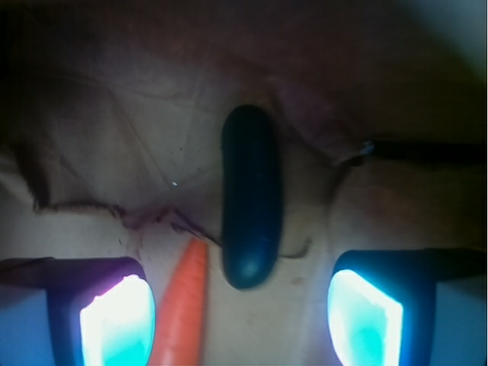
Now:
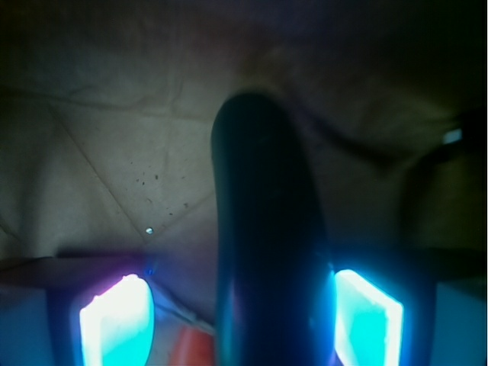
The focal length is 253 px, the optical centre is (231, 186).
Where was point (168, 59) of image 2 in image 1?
[199, 70]
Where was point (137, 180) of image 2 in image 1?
[168, 149]
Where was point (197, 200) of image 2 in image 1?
[206, 166]
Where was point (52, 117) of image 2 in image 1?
[111, 99]
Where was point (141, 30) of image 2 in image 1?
[184, 49]
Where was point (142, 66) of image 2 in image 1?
[180, 72]
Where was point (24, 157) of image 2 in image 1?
[89, 125]
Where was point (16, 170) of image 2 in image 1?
[82, 134]
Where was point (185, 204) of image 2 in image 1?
[198, 169]
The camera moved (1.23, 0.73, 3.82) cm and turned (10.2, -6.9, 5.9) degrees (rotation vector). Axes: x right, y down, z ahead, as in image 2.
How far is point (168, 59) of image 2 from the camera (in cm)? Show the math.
Same point in image 1: (199, 70)
Lens distortion: small
With the camera's turn undone = (199, 70) rotated by (-10.2, 6.9, -5.9) degrees = (222, 124)
Disparity in y = 124 − 59 = 65 px
Pixels from centre = 124 − 186 = -62 px
Depth = (focal length × move down − pixels from centre × move ahead) ÷ disparity = (253 × 0.73 − (-62) × 3.82) ÷ 65 = (184.69 − (-236.84)) ÷ 65 = 421.53 ÷ 65 = 6.5 cm
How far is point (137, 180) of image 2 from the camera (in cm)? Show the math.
Same point in image 1: (168, 149)
Lens distortion: small
With the camera's turn undone = (168, 149) rotated by (-10.2, 6.9, -5.9) degrees = (199, 200)
Disparity in x = 199 − 137 = 62 px
Pixels from centre = 199 − 231 = -32 px
Depth = (focal length × move right − pixels from centre × move ahead) ÷ disparity = (253 × 1.23 − (-32) × 3.82) ÷ 62 = (311.19 − (-122.24)) ÷ 62 = 433.43 ÷ 62 = 7.0 cm
